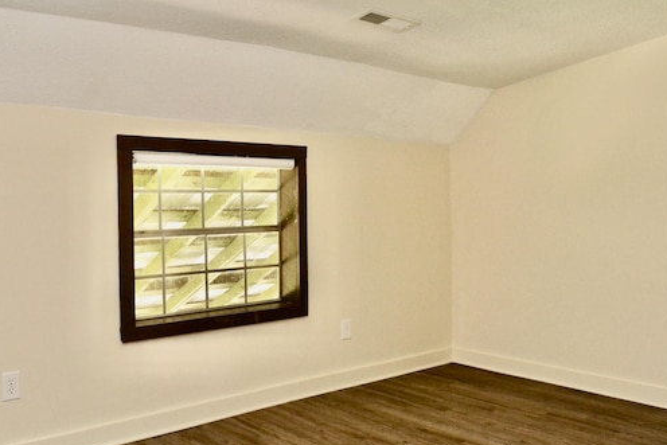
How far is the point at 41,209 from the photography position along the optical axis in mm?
2879

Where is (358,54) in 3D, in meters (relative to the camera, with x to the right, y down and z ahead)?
(0.14, -0.96, 3.47)

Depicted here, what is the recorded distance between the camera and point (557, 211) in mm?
4207

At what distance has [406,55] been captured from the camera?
3545 millimetres

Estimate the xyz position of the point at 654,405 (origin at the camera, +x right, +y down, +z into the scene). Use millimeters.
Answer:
(1907, 1092, 3702)

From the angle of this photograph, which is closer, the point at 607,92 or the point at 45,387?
the point at 45,387

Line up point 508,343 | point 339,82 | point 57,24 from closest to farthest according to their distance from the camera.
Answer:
point 57,24 → point 339,82 → point 508,343

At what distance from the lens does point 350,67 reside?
366 centimetres

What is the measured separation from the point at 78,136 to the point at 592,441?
3.04 metres

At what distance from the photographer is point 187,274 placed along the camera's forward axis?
3610 mm

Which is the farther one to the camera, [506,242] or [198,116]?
[506,242]

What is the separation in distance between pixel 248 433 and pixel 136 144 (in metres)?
1.67

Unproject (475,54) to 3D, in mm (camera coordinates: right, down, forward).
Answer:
(824, -980, 3599)

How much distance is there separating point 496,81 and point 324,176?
1395 mm

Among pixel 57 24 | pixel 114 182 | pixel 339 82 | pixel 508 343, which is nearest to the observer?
pixel 57 24

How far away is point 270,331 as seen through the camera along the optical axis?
3.78 metres

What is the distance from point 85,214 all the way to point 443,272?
283cm

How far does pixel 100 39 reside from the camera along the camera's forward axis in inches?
109

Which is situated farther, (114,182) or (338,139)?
(338,139)

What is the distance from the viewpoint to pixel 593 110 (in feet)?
13.1

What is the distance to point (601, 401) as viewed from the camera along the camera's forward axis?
3.81 metres

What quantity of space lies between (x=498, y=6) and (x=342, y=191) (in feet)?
5.56

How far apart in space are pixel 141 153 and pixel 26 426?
1491 mm
